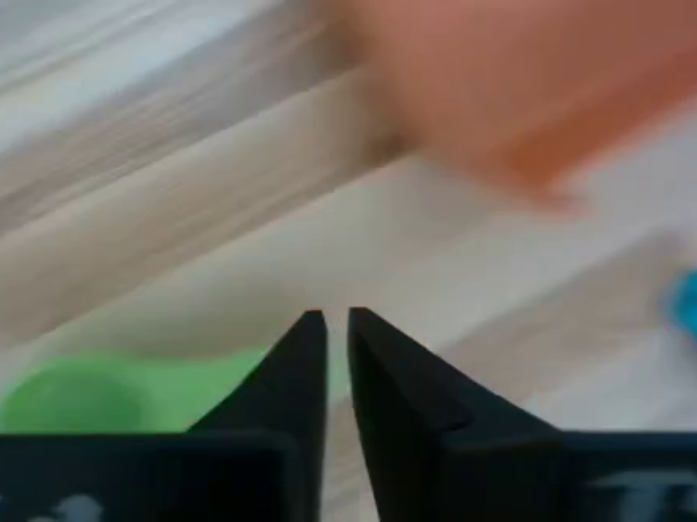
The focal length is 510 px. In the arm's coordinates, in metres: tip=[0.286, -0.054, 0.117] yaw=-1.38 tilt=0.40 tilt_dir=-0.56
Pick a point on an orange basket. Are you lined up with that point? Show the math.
Orange basket: at (539, 49)
Going straight down, the gripper lands at: (240, 272)
Error right in the image: about 0.127 m
Error up in the image: about 0.096 m
Image right, in the arm's axes = (cos(yaw), sin(yaw)) = (cos(-1.38), sin(-1.38)) = (0.190, -0.982)
Image up, in the arm's axes = (-sin(yaw), cos(yaw)) = (0.982, 0.190)
Move = error right * image right + error up * image up = 0.127 * (0.190, -0.982) + 0.096 * (0.982, 0.190) = (0.118, -0.106) m
New position = tip + move = (0.286, -0.054) + (0.118, -0.106) = (0.404, -0.160) m
Distance to move = sqrt(0.118^2 + (-0.106)^2) = 0.159 m
Lined up (within 0.02 m)? 0.159 >= 0.02, so no
